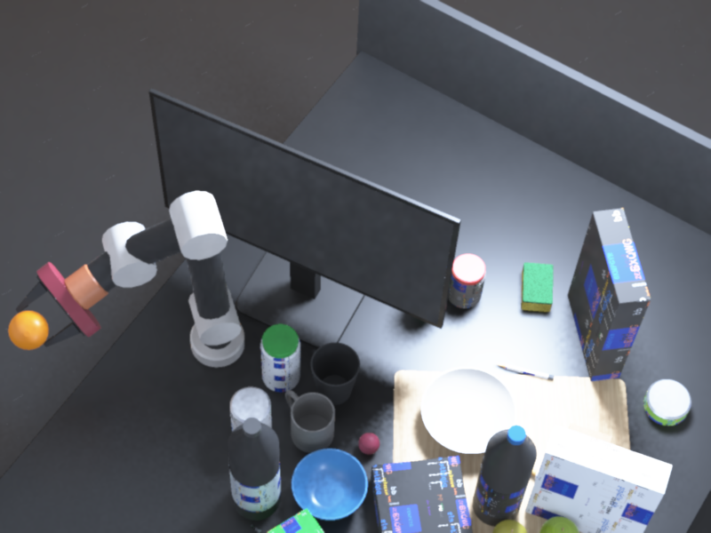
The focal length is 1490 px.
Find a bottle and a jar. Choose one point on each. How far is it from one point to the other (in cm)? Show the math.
Bottle: at (254, 469), depth: about 251.1 cm
Jar: at (281, 358), depth: about 272.6 cm
Difference in the image plane: about 17.7 cm
Depth difference = 272.6 - 251.1 = 21.5 cm
Distance = sqrt(difference in the image plane^2 + depth difference^2) = sqrt(17.7^2 + 21.5^2) = 27.8 cm
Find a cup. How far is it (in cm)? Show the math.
Location: (335, 370)
Edge pixels: (323, 395), (342, 344)
Apparent size = sqrt((342 - 323)^2 + (395 - 344)^2) = 54 px
Real size: about 10.1 cm
Distance = focal length * real size / apparent size = 1490 * 10.1 / 54 = 278.7 cm
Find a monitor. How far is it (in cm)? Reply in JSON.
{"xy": [307, 226], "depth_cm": 270.4}
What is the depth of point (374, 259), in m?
2.688
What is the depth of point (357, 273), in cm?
275.5
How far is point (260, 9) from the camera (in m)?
4.243
